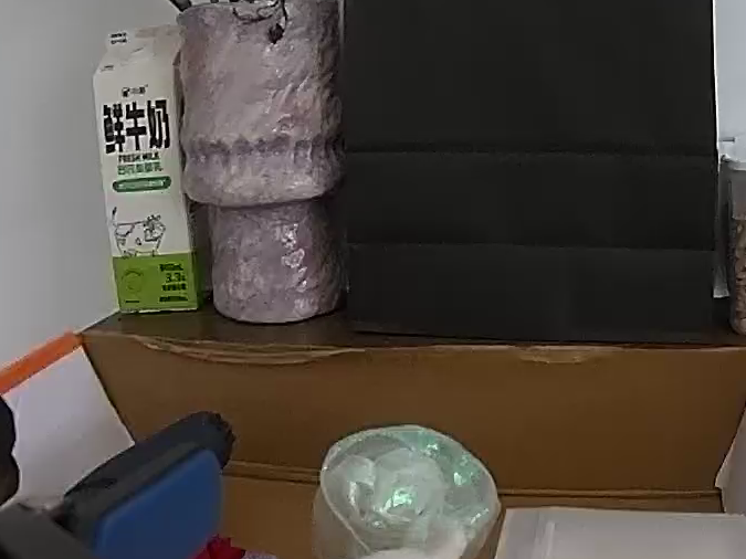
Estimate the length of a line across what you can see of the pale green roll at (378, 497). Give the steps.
Actual size ≈ 6.4 cm
Endpoints: (314, 500), (498, 494)
Size in the image = sqrt((498 - 314)^2 + (500 - 494)^2) = 184 px
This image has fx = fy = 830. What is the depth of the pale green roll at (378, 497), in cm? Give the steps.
Distance from the camera = focal length * actual size / size in the image = 830 * 6.4 / 184 = 28.9 cm
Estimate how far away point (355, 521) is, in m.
0.259
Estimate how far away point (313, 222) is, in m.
0.614
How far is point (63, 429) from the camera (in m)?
0.341
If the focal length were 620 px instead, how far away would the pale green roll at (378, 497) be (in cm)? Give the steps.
Distance from the camera = focal length * actual size / size in the image = 620 * 6.4 / 184 = 21.6 cm
